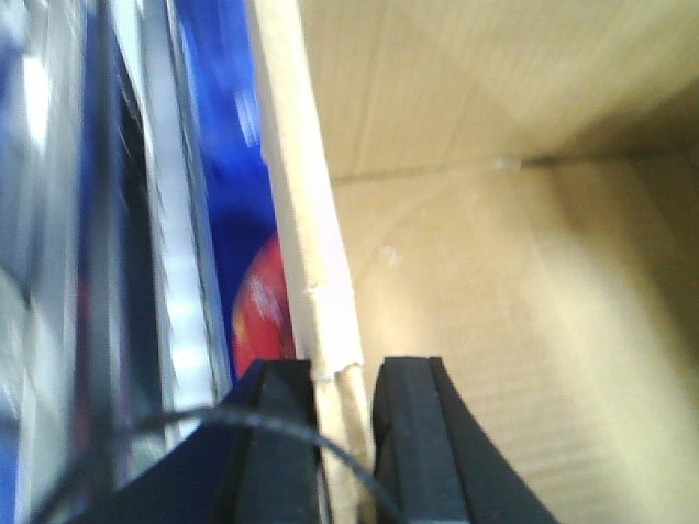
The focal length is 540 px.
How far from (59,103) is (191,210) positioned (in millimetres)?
145

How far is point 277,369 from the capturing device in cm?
10.3

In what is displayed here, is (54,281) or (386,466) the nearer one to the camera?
(386,466)

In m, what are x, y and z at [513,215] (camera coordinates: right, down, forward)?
(0.104, -0.029, 0.347)

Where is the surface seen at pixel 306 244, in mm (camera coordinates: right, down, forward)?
(-8, -3, 101)

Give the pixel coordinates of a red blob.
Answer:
[267, 297]

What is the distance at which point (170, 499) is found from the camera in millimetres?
68

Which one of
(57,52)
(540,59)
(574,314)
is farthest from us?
(57,52)

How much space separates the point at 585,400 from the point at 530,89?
0.565 feet

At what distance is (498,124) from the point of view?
0.320 m

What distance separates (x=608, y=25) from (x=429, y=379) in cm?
23.4

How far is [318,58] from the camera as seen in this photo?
0.757ft

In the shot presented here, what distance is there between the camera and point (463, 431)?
8.6 cm

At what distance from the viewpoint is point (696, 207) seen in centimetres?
37.1

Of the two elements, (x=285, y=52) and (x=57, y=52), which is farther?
(x=57, y=52)

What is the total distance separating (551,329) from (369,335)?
0.347ft

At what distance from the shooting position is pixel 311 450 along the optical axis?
83 mm

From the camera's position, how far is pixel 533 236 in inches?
13.50
